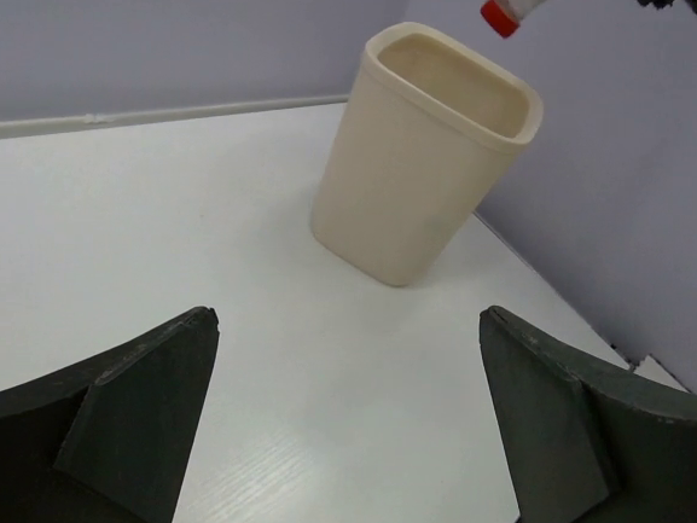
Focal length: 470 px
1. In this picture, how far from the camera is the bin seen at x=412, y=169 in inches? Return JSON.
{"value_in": 20.3}
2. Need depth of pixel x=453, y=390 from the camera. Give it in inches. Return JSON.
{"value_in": 22.4}
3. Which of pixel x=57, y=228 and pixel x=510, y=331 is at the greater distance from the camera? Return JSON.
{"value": "pixel x=57, y=228"}
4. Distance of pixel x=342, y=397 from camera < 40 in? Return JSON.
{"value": true}
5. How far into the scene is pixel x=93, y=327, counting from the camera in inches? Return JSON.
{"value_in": 18.3}
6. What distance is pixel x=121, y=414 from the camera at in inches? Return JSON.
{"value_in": 3.7}
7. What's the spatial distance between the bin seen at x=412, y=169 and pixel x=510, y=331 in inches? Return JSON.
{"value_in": 16.4}
